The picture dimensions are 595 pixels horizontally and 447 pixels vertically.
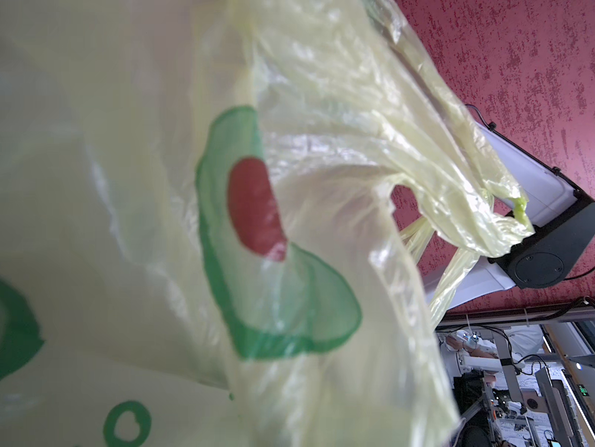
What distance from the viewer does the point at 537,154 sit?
0.54m

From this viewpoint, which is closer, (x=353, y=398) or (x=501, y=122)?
(x=353, y=398)

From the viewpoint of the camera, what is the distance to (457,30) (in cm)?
53.6

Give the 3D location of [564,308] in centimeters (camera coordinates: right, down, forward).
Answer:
(68.7, 20.5, 58.8)

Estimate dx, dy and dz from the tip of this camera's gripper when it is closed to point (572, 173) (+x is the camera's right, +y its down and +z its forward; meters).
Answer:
(0.622, -0.158, 0.424)

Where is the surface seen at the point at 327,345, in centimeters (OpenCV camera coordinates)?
(0.8, 3.1, 6.7)

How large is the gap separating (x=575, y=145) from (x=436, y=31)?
393 mm

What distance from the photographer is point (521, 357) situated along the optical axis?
67.6cm

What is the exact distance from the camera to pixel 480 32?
0.52 meters

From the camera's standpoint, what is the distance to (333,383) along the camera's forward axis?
0.246 feet

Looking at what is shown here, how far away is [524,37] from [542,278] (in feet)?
1.69

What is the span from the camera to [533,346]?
659mm

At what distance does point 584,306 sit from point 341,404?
0.90 meters

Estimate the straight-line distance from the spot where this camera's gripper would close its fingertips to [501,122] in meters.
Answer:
0.71

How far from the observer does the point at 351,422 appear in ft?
0.22

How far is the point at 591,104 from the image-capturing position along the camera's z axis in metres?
0.47

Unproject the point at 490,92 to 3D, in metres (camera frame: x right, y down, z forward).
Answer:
(0.449, -0.284, 0.543)

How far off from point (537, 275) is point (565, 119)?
18.16 inches

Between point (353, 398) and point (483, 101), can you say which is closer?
point (353, 398)

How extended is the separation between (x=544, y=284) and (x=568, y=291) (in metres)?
0.53

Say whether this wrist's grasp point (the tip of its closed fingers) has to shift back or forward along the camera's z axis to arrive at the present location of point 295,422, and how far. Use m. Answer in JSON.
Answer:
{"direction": "back", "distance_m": 0.031}

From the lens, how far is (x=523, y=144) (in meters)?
0.54

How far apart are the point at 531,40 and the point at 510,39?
39mm
